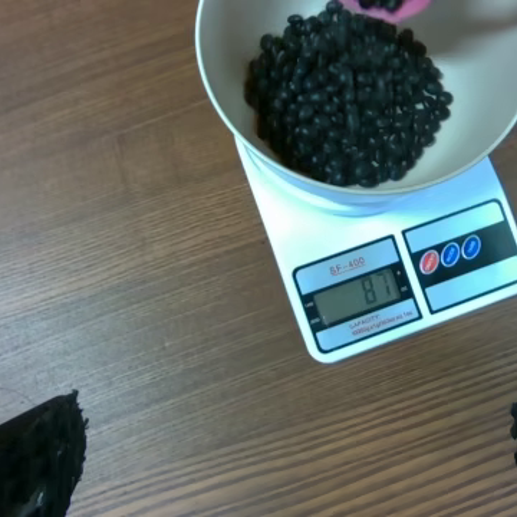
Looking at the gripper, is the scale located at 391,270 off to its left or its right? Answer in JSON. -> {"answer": "right"}
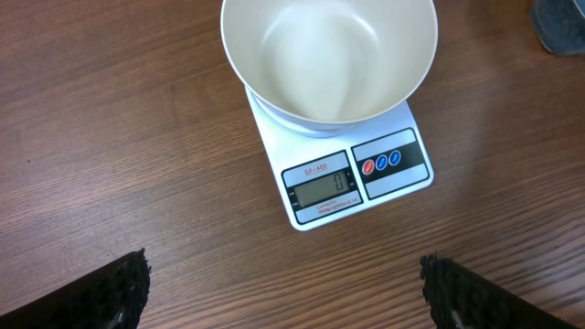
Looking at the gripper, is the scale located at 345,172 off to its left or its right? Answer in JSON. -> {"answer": "right"}
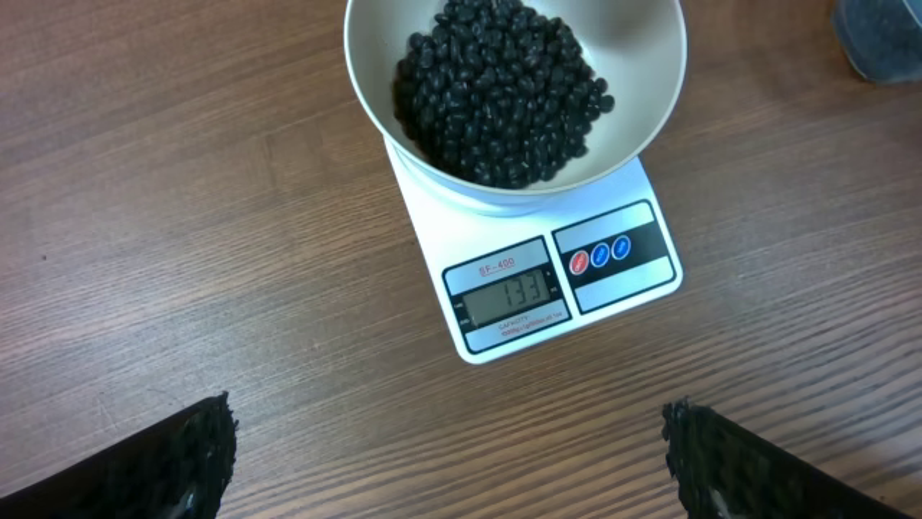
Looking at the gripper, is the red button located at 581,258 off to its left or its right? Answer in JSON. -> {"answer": "right"}
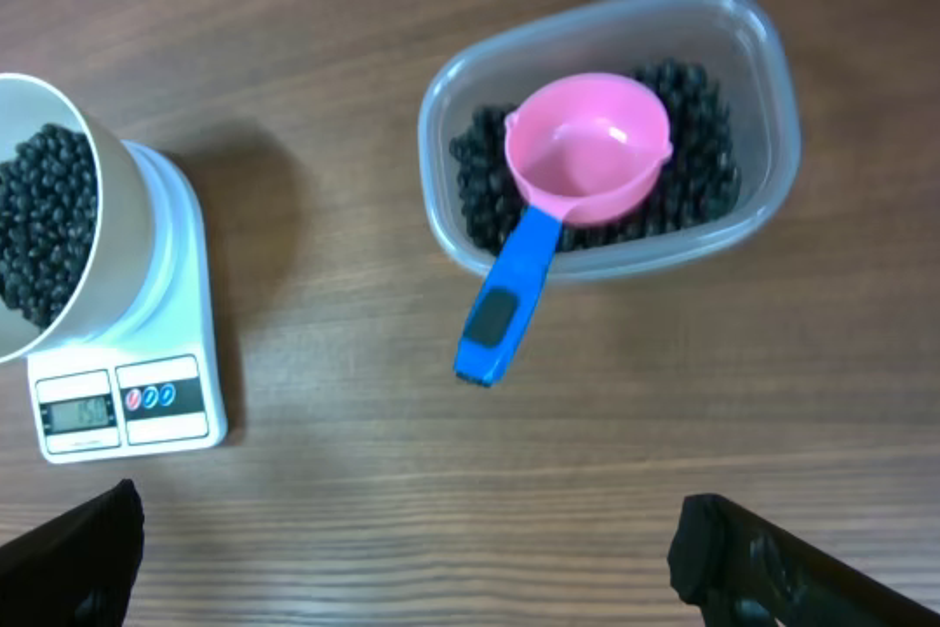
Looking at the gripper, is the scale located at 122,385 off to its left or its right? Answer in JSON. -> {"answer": "left"}
